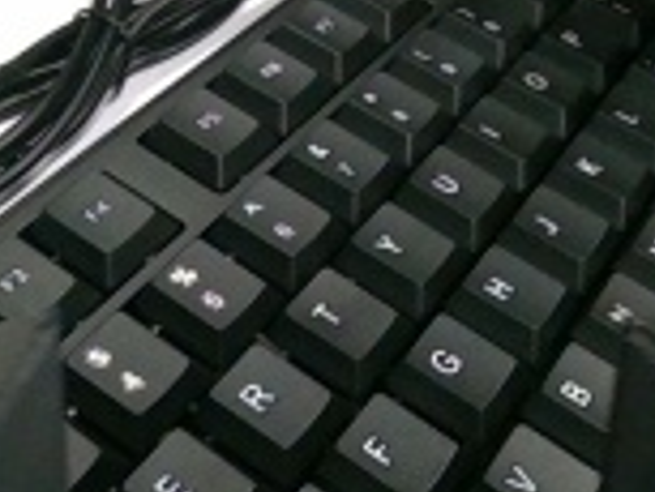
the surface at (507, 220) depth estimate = 7 in
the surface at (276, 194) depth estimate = 6 in
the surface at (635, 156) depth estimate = 7 in
